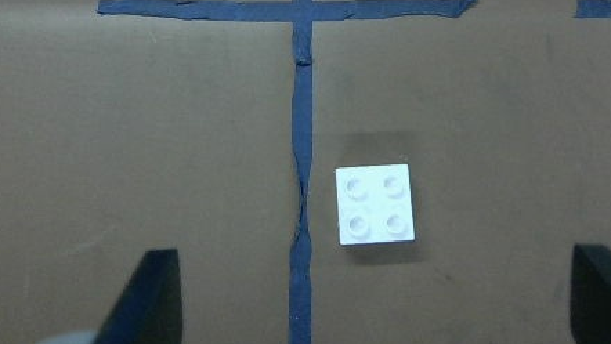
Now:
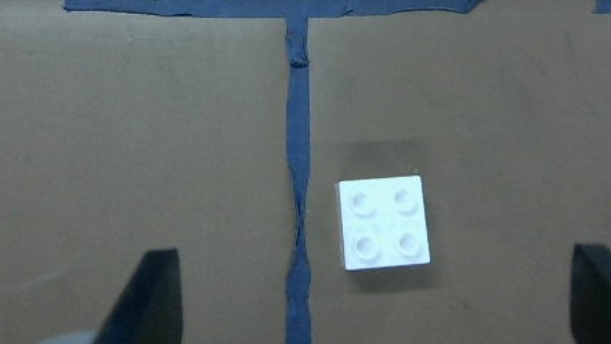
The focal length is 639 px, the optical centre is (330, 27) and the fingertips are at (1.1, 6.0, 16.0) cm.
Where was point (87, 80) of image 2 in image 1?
[118, 76]
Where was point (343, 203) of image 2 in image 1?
[339, 187]
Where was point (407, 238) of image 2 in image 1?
[394, 218]
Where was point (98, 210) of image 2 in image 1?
[128, 189]
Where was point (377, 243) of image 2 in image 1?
[368, 222]
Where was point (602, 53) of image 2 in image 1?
[580, 55]
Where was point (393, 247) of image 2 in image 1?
[381, 226]
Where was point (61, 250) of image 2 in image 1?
[98, 222]
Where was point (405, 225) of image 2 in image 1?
[393, 207]
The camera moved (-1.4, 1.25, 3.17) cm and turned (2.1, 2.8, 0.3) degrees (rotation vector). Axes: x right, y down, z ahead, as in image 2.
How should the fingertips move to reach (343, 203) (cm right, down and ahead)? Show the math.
Same point in image 1: (339, 187)
Lens distortion: small
Corrected for the turn = (339, 187) rotated by (-2.1, -2.8, -0.3) degrees = (309, 212)
Disparity in x = 309 - 343 = -34 px
Pixels from centre = 309 - 330 = -21 px
Depth = (focal length · move right - pixels from centre · move ahead) / disparity = (639 · (-1.4) - (-21) · 3.17) / (-34) = (-894.6 - (-66.57)) / (-34) = -828.03 / (-34) = 24.4 cm
Right of the camera = (x - centre x) · depth / focal length = (343 - 330) · 24.4 / 639 = 0.5 cm
Down from the camera = (y - centre y) · depth / focal length = (203 - 27) · 24.4 / 639 = 6.7 cm
Offset = (right, down, depth) - fingertips = (0.5, 6.7, 24.4) - (1.1, 6.0, 16.0) = (-0.6, 0.7, 8.4) cm
Is that point where the fingertips would close? no
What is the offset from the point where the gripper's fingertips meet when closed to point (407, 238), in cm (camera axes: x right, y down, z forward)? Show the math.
Same point in image 1: (394, 218)
Lens distortion: small
Corrected for the turn = (394, 218) rotated by (-2.1, -2.8, -0.3) degrees = (364, 243)
Disparity in x = 364 - 407 = -43 px
Pixels from centre = 364 - 330 = 34 px
Depth = (focal length · move right - pixels from centre · move ahead) / disparity = (639 · (-1.4) - 34 · 3.17) / (-43) = (-894.6 - 107.78) / (-43) = -1002.38 / (-43) = 23.3 cm
Right of the camera = (x - centre x) · depth / focal length = (407 - 330) · 23.3 / 639 = 2.8 cm
Down from the camera = (y - centre y) · depth / focal length = (238 - 27) · 23.3 / 639 = 7.7 cm
Offset = (right, down, depth) - fingertips = (2.8, 7.7, 23.3) - (1.1, 6.0, 16.0) = (1.7, 1.7, 7.3) cm
Is that point where the fingertips would close? no
